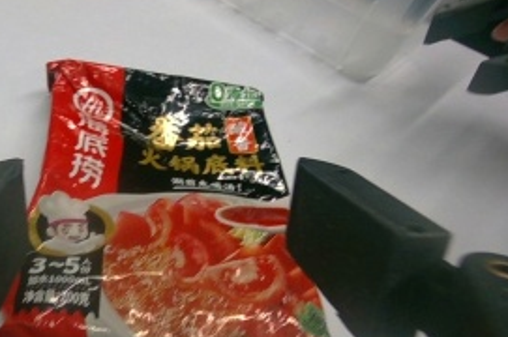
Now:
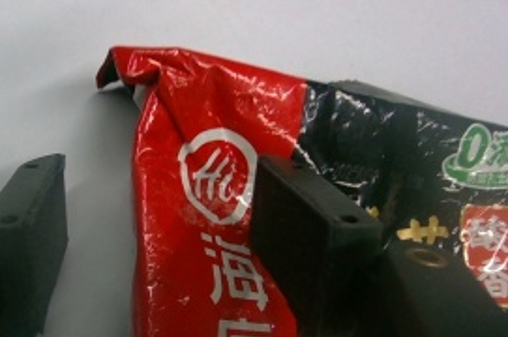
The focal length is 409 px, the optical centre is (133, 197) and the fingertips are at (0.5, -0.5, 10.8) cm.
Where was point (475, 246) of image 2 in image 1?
[232, 133]
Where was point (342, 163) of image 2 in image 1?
[146, 96]
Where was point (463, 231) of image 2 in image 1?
[226, 128]
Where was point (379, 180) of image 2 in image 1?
[169, 105]
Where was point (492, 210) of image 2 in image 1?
[239, 119]
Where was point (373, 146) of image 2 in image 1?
[162, 90]
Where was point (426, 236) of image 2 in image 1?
[205, 130]
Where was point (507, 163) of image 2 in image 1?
[239, 99]
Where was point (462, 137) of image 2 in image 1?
[209, 88]
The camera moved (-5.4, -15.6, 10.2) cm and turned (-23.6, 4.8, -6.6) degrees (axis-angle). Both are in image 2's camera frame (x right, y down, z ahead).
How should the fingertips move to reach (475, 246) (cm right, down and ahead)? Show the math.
Match in image 1: (232, 133)
Lens distortion: small
With the camera's turn undone = (232, 133) rotated by (23.6, -4.8, 6.6) degrees = (227, -47)
Shift in y = -47 - 246 = -293 px
Pixels from centre = -47 - 197 = -244 px
Depth = (focal length × move down - pixels from centre × move ahead) / shift = (409 × (-15.6) - (-244) × 10.2) / (-293) = (-6380.4 - (-2488.8)) / (-293) = -3891.6 / (-293) = 13.3 cm
Right of the camera ≈ 11.3 cm
Down from the camera ≈ 1.6 cm
Offset = (right, down, depth) - fingertips = (11.3, 1.6, 13.3) - (0.5, -0.5, 10.8) = (10.8, 2.1, 2.5) cm
Between the fingers? no
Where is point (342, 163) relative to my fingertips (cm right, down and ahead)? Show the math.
Match in image 1: (146, 96)
Lens distortion: small
With the camera's turn undone = (146, 96) rotated by (23.6, -4.8, 6.6) degrees = (136, -115)
Shift in y = -115 - 163 = -278 px
Pixels from centre = -115 - 197 = -312 px
Depth = (focal length × move down - pixels from centre × move ahead) / shift = (409 × (-15.6) - (-312) × 10.2) / (-278) = (-6380.4 - (-3182.4)) / (-278) = -3198 / (-278) = 11.5 cm
Right of the camera = (x - centre x) × depth / focal length = (342 - 133) × 11.5 / 409 = 5.9 cm
Down from the camera = (y - centre y) × depth / focal length = (163 - 197) × 11.5 / 409 = -1.0 cm
Offset = (right, down, depth) - fingertips = (5.9, -1.0, 11.5) - (0.5, -0.5, 10.8) = (5.4, -0.5, 0.7) cm
Between the fingers? no
